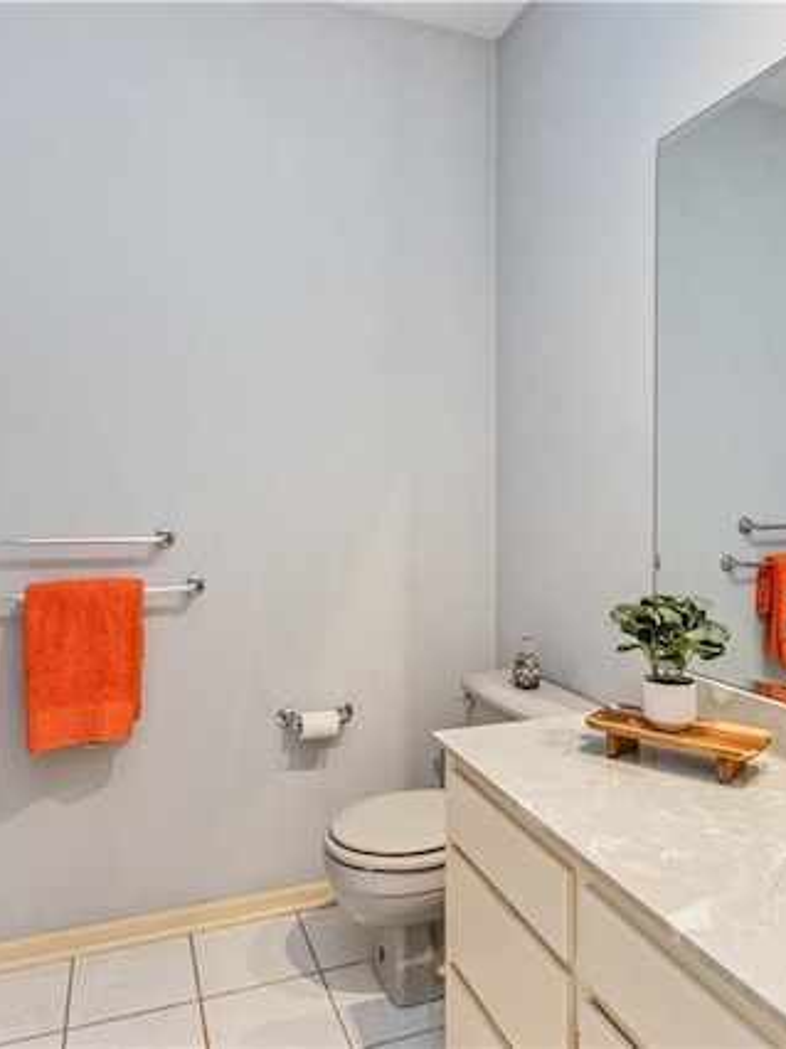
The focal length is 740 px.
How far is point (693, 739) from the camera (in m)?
1.269
